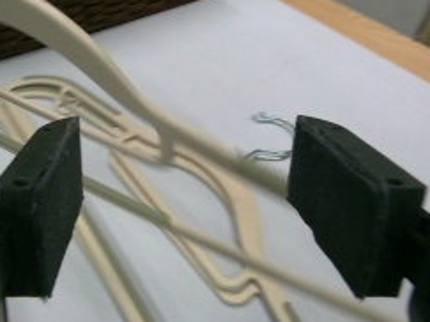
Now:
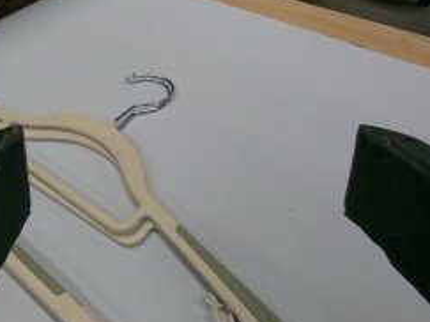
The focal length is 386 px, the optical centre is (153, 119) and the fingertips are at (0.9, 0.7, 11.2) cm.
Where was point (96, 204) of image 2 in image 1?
[205, 251]
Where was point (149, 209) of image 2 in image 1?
[257, 273]
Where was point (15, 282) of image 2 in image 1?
[115, 308]
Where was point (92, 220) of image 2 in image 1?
[199, 266]
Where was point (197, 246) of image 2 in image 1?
out of view
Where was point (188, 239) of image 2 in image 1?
[294, 320]
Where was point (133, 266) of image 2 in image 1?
out of view
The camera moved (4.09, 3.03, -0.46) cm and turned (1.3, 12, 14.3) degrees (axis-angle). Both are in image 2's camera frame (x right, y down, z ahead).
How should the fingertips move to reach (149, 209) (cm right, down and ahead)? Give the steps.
In image 1: (257, 273)
Lens distortion: small
Corrected for the turn = (257, 273) rotated by (-1.3, -12, -14.3) degrees = (209, 257)
Shift in x = 209 − 149 = 60 px
Pixels from centre = 209 − 153 = 56 px
Depth = (focal length × move right − pixels from centre × move ahead) / shift = (386 × 4.09 − 56 × (-0.46)) / 60 = (1578.74 − (-25.76)) / 60 = 1604.5 / 60 = 26.7 cm
Right of the camera = (x − centre x) × depth / focal length = (149 − 153) × 26.7 / 386 = -0.3 cm
Down from the camera = (y − centre y) × depth / focal length = (209 − 119) × 26.7 / 386 = 6.2 cm
From the fingertips = (right, down, depth) − fingertips = (-0.3, 6.2, 26.7) − (0.9, 0.7, 11.2) = (-1.2, 5.5, 15.5) cm
Would closing now pinch that exact spot? no
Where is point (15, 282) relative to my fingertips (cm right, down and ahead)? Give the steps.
In image 1: (115, 308)
Lens distortion: small
Corrected for the turn = (115, 308) rotated by (-1.3, -12, -14.3) degrees = (83, 339)
Shift in x = 83 − 15 = 68 px
Pixels from centre = 83 − 153 = -70 px
Depth = (focal length × move right − pixels from centre × move ahead) / shift = (386 × 4.09 − (-70) × (-0.46)) / 68 = (1578.74 − 32.2) / 68 = 1546.54 / 68 = 22.7 cm
Right of the camera = (x − centre x) × depth / focal length = (15 − 153) × 22.7 / 386 = -8.1 cm
Down from the camera = (y − centre y) × depth / focal length = (282 − 119) × 22.7 / 386 = 9.6 cm
From the fingertips = (right, down, depth) − fingertips = (-8.1, 9.6, 22.7) − (0.9, 0.7, 11.2) = (-9.0, 8.9, 11.5) cm
Would closing now pinch that exact spot? no
